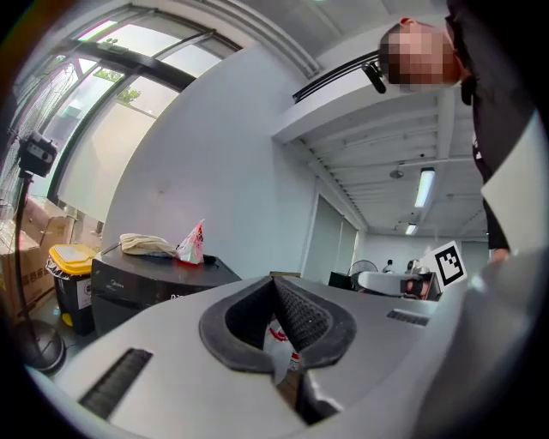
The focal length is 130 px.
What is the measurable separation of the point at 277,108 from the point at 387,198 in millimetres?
3008

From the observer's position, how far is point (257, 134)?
4.666 feet

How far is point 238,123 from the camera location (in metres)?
1.249

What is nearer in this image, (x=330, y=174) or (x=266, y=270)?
(x=266, y=270)

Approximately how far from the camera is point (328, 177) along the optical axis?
2.304m

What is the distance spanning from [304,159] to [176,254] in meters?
1.997

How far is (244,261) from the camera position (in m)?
1.352

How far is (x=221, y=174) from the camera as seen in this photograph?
1177 millimetres

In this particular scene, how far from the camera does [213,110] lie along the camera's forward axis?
1.052 metres

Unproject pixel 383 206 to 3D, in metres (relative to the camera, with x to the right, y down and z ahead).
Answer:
(2.923, -0.275, 2.814)

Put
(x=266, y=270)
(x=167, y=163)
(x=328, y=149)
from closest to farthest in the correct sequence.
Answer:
(x=167, y=163), (x=266, y=270), (x=328, y=149)

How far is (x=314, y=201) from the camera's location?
218.3 cm

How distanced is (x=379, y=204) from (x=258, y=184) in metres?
3.235

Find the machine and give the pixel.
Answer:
(145, 287)

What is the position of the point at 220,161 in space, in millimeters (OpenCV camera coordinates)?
(-520, -543, 1165)

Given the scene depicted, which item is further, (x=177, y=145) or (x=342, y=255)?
(x=342, y=255)

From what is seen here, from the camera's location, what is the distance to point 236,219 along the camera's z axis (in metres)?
1.294

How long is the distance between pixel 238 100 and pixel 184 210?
142.0cm
